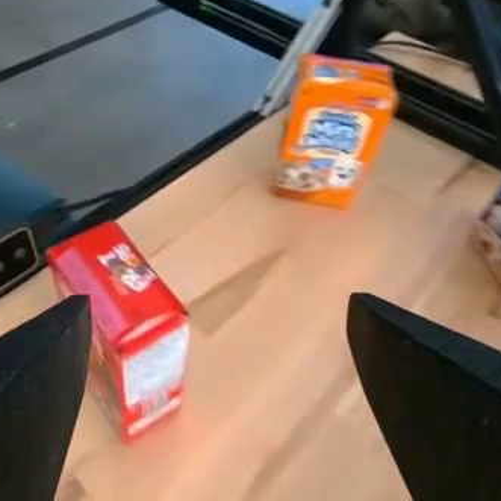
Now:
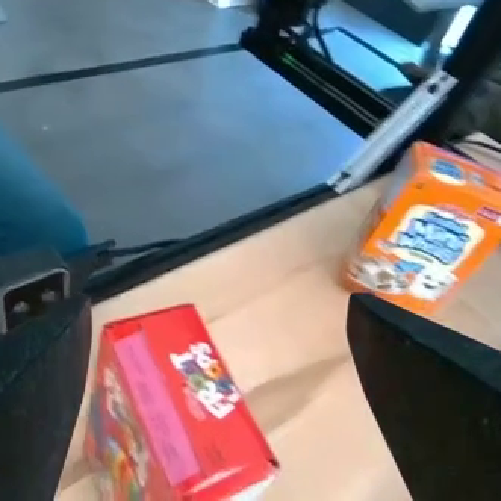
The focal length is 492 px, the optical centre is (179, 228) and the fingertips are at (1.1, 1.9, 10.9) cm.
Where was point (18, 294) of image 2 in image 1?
out of view
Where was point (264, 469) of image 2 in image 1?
[177, 319]
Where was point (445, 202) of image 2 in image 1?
[330, 100]
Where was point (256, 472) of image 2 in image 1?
[171, 322]
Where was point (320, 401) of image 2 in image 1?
[263, 290]
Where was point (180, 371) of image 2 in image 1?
[106, 265]
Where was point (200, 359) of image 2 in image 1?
[121, 256]
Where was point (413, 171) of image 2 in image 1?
[300, 80]
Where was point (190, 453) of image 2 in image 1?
[120, 317]
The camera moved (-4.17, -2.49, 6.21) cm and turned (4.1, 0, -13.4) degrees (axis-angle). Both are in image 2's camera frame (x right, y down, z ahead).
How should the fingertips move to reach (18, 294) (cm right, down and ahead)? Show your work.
Same point in image 1: out of view, so can't triangulate
Depth ≈ 28.4 cm
Right of the camera = (x − centre x) × depth ÷ focal length = (18 − 179) × 28.4 ÷ 492 = -9.3 cm
Down from the camera = (y − centre y) × depth ÷ focal length = (294 − 228) × 28.4 ÷ 492 = 3.8 cm
From the fingertips = (right, down, depth) − fingertips = (-9.3, 3.8, 28.4) − (1.1, 1.9, 10.9) = (-10.4, 1.9, 17.5) cm
If I closed now, would that point be between the fingertips? no
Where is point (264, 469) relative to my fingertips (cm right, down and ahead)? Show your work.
Same point in image 1: (177, 319)
Lens distortion: small
Corrected for the turn = (177, 319) rotated by (-4.1, 0, 13.4) degrees = (151, 353)
Parallax in y = 353 − 469 = -116 px
Pixels from centre = 353 − 228 = 125 px
Depth = (focal length × move down − pixels from centre × move ahead) ÷ parallax = (492 × (-2.49) − 125 × 6.21) ÷ (-116) = (-1225.08 − 776.25) ÷ (-116) = -2001.33 ÷ (-116) = 17.3 cm
Right of the camera = (x − centre x) × depth ÷ focal length = (264 − 179) × 17.3 ÷ 492 = 3.0 cm
Down from the camera = (y − centre y) × depth ÷ focal length = (469 − 228) × 17.3 ÷ 492 = 8.5 cm
From the fingertips = (right, down, depth) − fingertips = (3.0, 8.5, 17.3) − (1.1, 1.9, 10.9) = (1.9, 6.6, 6.4) cm
If I closed now, would that point be between the fingertips? no
